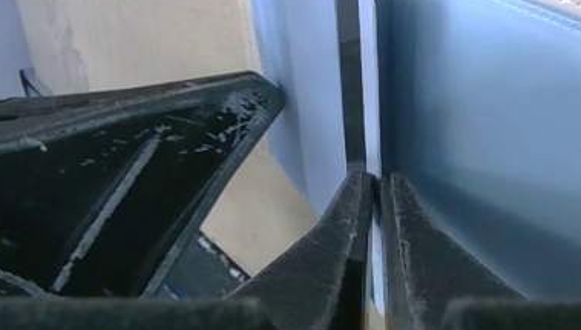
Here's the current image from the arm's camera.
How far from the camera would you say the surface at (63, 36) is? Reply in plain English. Relative to the camera, the surface at (63, 36) sits at a depth of 0.534 meters.
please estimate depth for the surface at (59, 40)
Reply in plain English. The camera is separated from the surface at (59, 40) by 0.557 meters.
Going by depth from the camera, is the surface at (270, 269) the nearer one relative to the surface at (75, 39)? yes
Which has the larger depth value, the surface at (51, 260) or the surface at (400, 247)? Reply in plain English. Comparing how far the surface at (51, 260) and the surface at (400, 247) are from the camera, the farther is the surface at (51, 260).
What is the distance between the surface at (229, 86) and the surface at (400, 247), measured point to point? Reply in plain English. A string stretched from the surface at (229, 86) to the surface at (400, 247) would measure 0.105 meters.
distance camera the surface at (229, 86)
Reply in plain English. The surface at (229, 86) sits 0.191 meters from the camera.
